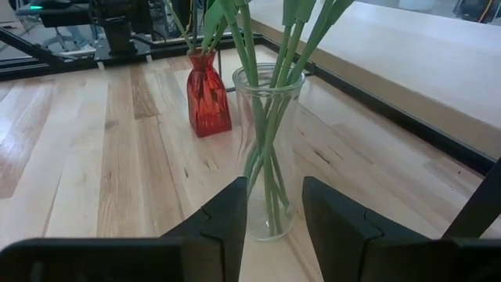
The estimated width of the red vase at x=207, y=101 is 52mm.
In this image, the depth of the red vase at x=207, y=101 is roughly 342mm.
The length of the red vase at x=207, y=101 is about 113mm.
